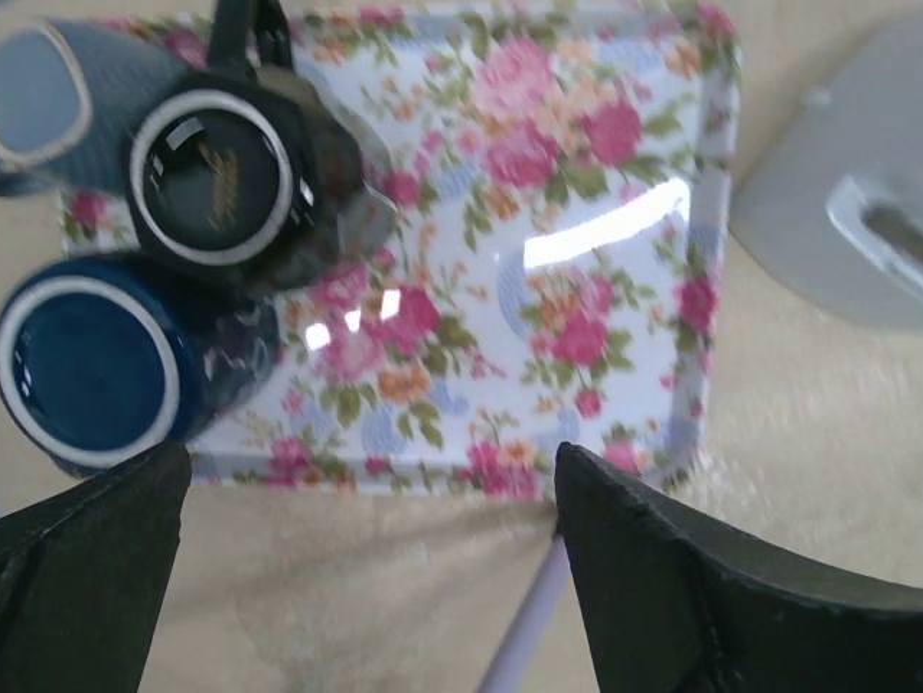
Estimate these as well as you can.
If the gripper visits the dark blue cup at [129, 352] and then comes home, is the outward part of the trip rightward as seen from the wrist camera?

No.

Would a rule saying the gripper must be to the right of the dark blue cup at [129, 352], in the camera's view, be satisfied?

Yes.

